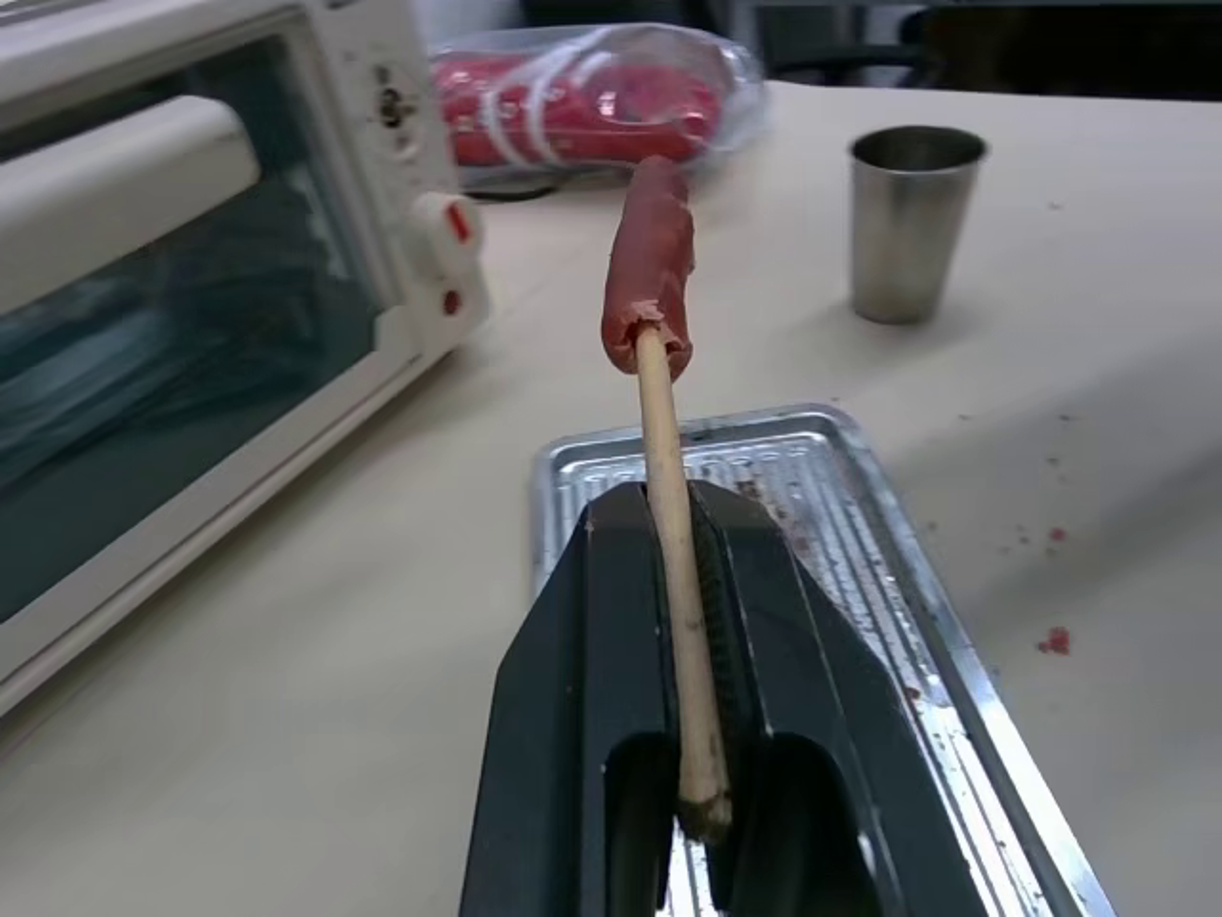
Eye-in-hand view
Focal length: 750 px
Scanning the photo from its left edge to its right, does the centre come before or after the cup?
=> before
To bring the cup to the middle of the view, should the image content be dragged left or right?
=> left
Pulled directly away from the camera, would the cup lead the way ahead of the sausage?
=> yes
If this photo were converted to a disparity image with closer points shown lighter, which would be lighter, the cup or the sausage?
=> the sausage
